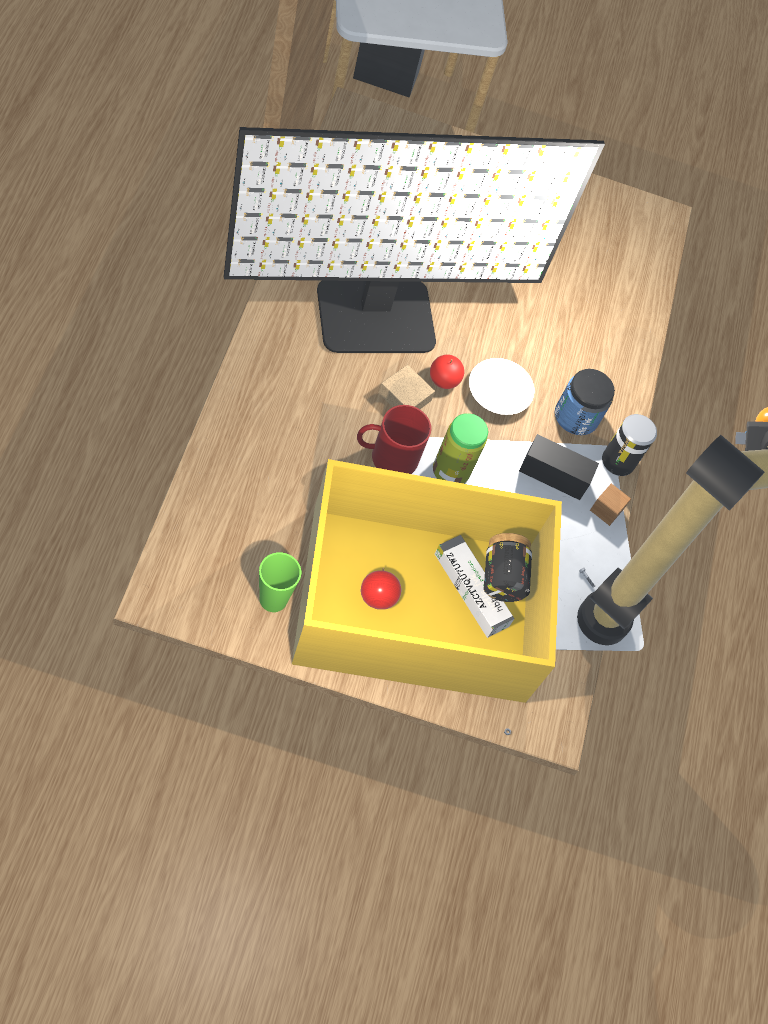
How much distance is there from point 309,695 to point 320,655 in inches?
31.47

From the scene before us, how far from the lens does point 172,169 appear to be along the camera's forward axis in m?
3.472

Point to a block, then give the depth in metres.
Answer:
(558, 467), 2.314 metres

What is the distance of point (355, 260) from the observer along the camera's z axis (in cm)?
230.6

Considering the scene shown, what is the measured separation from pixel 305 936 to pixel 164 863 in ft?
1.064

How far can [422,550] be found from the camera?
7.388ft

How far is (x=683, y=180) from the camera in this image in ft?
12.459

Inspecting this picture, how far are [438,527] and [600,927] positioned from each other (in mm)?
1039

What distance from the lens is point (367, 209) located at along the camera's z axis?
2186 millimetres

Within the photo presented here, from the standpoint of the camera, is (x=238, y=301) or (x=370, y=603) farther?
(x=238, y=301)

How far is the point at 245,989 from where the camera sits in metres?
2.535

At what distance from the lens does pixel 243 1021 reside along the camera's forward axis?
2507mm

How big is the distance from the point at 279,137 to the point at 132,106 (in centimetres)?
172.0

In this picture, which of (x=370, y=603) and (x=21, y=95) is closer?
(x=370, y=603)

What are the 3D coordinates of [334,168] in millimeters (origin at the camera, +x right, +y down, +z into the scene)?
(-81, -561, 2086)

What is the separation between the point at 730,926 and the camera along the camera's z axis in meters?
2.768

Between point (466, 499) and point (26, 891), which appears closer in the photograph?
point (466, 499)

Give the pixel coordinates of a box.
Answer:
(473,586)

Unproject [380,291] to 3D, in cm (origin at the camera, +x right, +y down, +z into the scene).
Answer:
(-0.7, -41.6, 241.4)
